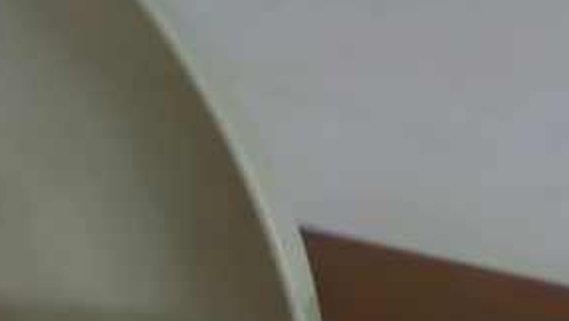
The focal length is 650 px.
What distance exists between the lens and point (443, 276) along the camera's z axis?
0.513 m

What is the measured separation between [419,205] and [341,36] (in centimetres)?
15.8

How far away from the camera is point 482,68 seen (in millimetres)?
409

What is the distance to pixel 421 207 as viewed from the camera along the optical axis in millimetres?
492

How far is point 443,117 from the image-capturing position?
1.428 ft

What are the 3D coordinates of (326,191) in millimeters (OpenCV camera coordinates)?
(32, 23, 487)

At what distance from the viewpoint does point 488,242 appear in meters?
0.512

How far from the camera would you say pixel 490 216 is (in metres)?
0.493

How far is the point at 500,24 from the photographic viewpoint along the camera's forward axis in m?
0.388

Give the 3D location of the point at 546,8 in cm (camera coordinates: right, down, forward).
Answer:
(15.8, -9.1, 37.9)

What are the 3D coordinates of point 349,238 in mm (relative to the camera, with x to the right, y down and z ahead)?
(53, 63, 516)

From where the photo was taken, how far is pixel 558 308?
0.521 meters

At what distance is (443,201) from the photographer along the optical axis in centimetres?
48.5

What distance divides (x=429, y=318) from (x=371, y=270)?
0.056m
